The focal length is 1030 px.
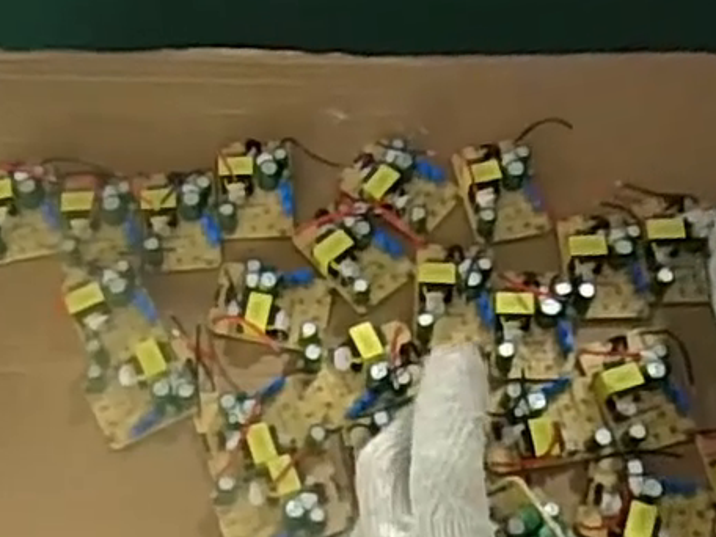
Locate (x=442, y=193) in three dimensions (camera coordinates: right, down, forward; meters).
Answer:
(0.039, -0.035, 0.490)

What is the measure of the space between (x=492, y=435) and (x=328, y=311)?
0.09m

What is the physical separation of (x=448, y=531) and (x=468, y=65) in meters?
0.28

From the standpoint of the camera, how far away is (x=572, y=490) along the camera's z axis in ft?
1.42

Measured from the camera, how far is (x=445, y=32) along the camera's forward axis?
0.95m

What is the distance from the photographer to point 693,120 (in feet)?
1.65

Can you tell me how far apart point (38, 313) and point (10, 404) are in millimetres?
43

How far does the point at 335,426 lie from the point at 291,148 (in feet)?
0.45

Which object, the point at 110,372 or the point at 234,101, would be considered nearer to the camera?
the point at 110,372

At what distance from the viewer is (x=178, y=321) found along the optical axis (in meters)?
0.45

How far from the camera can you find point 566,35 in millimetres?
912

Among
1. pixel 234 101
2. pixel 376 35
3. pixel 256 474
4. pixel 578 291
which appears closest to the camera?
pixel 256 474

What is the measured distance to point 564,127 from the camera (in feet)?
1.62

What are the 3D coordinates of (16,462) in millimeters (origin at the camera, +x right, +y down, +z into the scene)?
(-144, 82, 421)

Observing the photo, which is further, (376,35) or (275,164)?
(376,35)

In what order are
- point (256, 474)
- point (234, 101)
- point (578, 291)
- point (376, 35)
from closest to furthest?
point (256, 474)
point (578, 291)
point (234, 101)
point (376, 35)

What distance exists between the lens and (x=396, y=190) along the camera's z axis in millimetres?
483

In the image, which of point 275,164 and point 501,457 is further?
point 275,164

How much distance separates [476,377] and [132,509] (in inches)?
6.76

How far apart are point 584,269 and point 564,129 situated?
0.07m

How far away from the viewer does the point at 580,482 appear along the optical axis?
1.423ft

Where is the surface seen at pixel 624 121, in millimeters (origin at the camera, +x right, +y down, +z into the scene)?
(125, -69, 499)

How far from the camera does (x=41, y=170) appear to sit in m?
0.47
